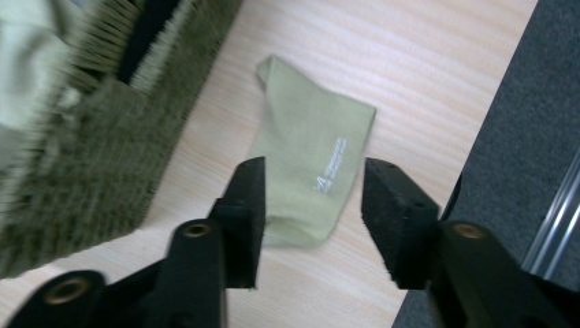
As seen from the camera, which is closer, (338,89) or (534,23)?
(338,89)

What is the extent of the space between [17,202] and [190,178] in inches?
4.57

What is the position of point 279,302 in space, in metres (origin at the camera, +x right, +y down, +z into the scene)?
(-0.007, 0.102, 0.217)

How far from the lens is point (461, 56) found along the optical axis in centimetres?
21.9

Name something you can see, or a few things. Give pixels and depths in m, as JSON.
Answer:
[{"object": "sock", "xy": [308, 156], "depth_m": 0.218}]

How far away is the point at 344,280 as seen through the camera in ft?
0.71

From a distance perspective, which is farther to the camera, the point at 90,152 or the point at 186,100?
the point at 186,100

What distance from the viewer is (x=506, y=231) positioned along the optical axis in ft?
2.81

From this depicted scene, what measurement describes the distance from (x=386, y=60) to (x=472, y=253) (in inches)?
7.36

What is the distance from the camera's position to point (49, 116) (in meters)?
0.10

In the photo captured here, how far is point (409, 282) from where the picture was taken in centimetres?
7.7

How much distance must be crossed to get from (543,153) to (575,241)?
265mm

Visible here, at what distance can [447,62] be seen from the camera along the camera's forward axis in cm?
21.9

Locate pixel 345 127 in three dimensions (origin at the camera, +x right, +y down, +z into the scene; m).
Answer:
(0.041, -0.026, 0.218)

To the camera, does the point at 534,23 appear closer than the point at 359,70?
No

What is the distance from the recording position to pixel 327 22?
220 millimetres

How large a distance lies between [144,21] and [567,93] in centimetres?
110.8

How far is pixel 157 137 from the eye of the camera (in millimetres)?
186
